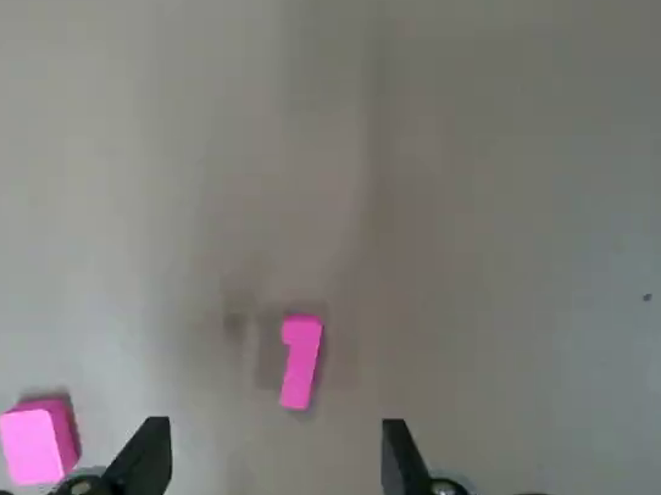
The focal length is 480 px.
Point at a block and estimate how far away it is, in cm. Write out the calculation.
Location: (35, 441)
Edge pixels: (31, 397), (48, 484)
Size in the image = sqrt((48 - 31)^2 + (484 - 397)^2) = 89 px
Physical size ≈ 3.8 cm
Distance = focal length * physical size / size in the image = 480 * 3.8 / 89 = 20.5 cm
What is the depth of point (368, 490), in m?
0.21
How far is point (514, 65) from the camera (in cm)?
18.0
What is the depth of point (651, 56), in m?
0.18
